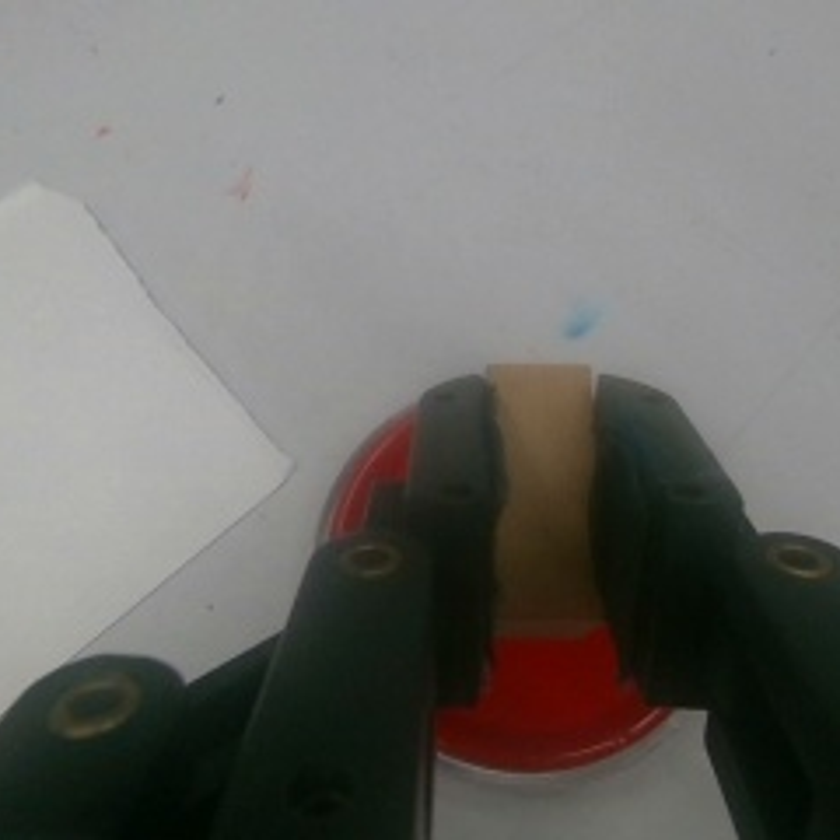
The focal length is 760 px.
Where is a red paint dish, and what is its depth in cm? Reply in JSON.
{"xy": [558, 715], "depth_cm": 13.5}
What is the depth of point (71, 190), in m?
0.195
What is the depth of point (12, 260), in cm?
18.3
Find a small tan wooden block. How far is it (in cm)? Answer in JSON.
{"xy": [544, 393], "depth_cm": 11.0}
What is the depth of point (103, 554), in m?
0.153
